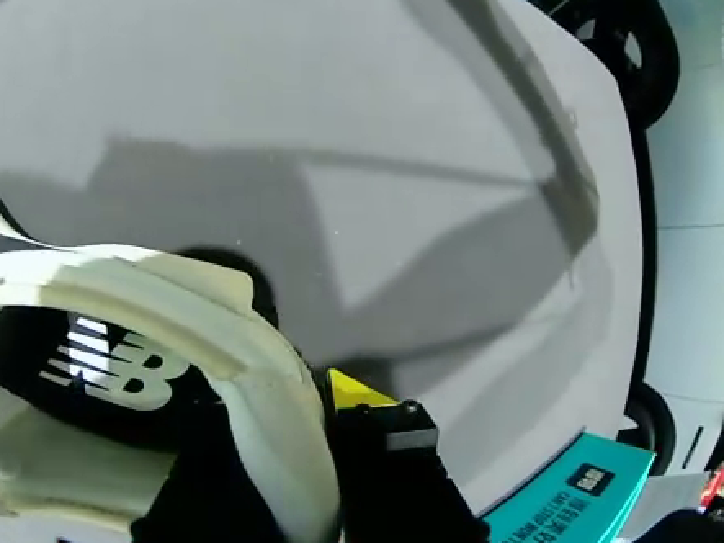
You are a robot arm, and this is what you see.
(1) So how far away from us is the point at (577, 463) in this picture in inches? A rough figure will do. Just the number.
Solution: 14
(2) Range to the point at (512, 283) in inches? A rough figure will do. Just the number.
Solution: 11
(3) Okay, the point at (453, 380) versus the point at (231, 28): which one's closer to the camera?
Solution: point at (231, 28)
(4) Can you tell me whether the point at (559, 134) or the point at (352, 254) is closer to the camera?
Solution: point at (352, 254)
